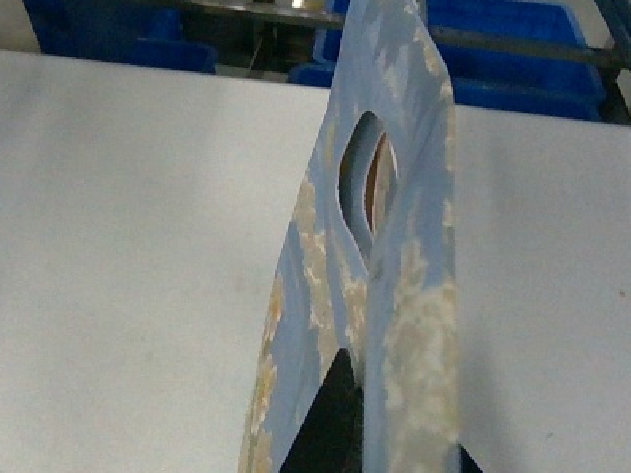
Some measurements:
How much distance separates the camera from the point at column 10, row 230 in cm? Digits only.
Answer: 27.9
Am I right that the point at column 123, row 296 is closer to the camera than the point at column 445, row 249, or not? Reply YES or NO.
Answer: NO
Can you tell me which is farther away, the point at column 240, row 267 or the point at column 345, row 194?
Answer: point at column 240, row 267
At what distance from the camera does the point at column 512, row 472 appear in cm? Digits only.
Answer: 23.1
